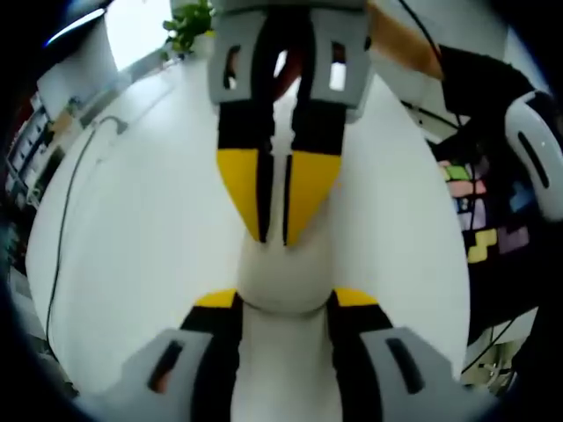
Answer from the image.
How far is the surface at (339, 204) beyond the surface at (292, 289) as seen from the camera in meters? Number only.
0.062

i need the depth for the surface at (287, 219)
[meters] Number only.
0.085

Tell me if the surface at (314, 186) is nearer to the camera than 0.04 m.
No.

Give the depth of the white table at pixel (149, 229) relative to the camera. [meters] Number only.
0.144

